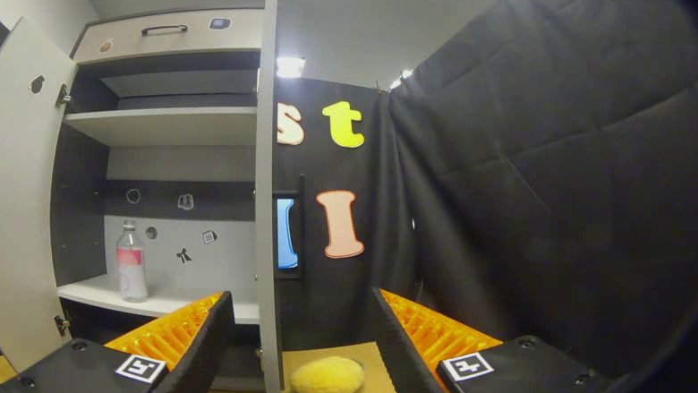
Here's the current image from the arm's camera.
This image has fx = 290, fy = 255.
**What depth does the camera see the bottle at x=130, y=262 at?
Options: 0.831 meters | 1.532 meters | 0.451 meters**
0.451 meters

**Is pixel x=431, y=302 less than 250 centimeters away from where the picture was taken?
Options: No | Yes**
Yes

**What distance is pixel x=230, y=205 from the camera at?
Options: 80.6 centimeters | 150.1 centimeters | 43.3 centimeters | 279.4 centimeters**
80.6 centimeters

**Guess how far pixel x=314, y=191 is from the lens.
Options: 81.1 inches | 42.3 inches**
42.3 inches

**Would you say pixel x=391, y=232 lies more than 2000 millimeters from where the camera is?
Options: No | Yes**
No

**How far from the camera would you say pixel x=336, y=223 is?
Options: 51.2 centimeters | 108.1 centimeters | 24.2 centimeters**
108.1 centimeters

